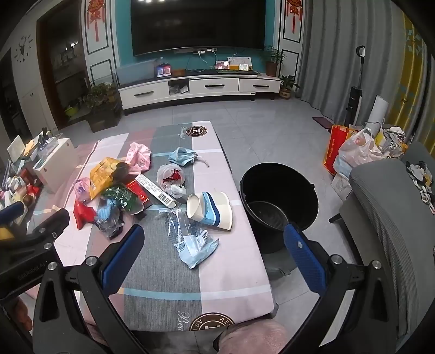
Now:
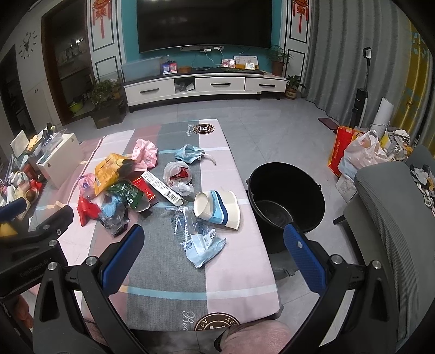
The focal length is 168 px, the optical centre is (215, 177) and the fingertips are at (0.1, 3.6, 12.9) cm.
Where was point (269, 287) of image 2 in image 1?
[263, 287]
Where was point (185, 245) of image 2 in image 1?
[178, 247]
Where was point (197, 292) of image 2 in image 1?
[192, 293]
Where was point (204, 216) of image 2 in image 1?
[197, 218]
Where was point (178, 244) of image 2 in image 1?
[171, 246]
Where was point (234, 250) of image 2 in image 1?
[227, 251]
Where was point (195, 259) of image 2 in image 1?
[188, 260]
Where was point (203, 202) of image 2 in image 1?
[195, 203]
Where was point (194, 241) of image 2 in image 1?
[187, 242]
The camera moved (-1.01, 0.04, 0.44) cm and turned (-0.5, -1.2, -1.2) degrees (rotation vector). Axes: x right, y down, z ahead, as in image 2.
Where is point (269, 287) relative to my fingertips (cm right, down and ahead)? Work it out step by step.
In image 1: (263, 287)
Lens distortion: too large to triangulate
Depth by eye: about 25.1 cm
Right of the camera: about 10.0 cm
Down from the camera: about 20.4 cm
Offset = (right, down, depth) - fingertips = (10.0, 20.4, 25.1) - (0.1, 3.6, 12.9) = (9.9, 16.8, 12.2) cm
Between the fingers? no
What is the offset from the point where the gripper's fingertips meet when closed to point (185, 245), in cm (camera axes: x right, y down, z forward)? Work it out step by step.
In image 1: (178, 247)
Lens distortion: small
Corrected for the turn = (178, 247) rotated by (0.5, 1.2, 1.2) degrees = (180, 244)
Parallax in x = 180 - 185 = -5 px, too small to triangulate
Depth by eye: about 29.5 cm
Right of the camera: about -5.8 cm
Down from the camera: about 12.9 cm
Offset = (right, down, depth) - fingertips = (-5.8, 12.9, 29.5) - (0.1, 3.6, 12.9) = (-5.9, 9.3, 16.6) cm
Between the fingers? no
